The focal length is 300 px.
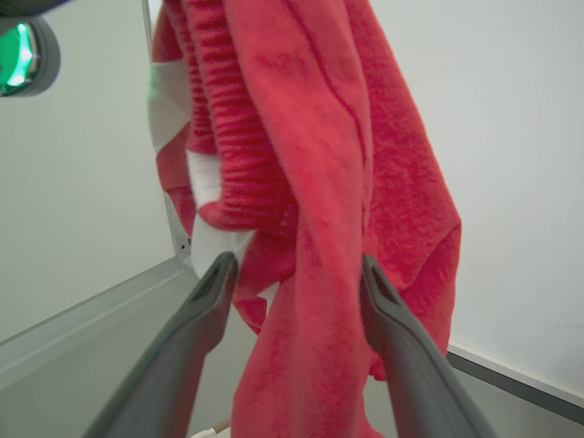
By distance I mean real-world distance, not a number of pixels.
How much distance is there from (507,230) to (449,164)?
6.16 inches

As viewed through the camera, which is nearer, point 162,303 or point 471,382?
point 471,382

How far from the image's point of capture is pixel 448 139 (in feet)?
1.75

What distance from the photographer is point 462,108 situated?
1.658 ft

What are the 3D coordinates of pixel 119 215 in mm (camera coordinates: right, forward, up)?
(-420, 734, 9)

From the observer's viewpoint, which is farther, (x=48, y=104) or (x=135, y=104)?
(x=135, y=104)

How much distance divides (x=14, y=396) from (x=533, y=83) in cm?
110.1

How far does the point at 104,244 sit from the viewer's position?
28.25 inches

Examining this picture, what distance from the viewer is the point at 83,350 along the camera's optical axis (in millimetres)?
696

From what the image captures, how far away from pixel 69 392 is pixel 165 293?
336mm

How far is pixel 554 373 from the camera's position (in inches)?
21.10

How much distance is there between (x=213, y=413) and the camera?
1.870 ft

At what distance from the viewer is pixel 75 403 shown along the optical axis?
57.6 cm

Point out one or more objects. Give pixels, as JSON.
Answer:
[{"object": "hanging cloth", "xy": [300, 122]}]

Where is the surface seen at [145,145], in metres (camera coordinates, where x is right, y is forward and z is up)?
(-0.362, 0.756, 0.181)

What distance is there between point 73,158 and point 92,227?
0.15 metres

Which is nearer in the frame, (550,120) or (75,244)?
(550,120)

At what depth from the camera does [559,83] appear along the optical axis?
1.370 ft
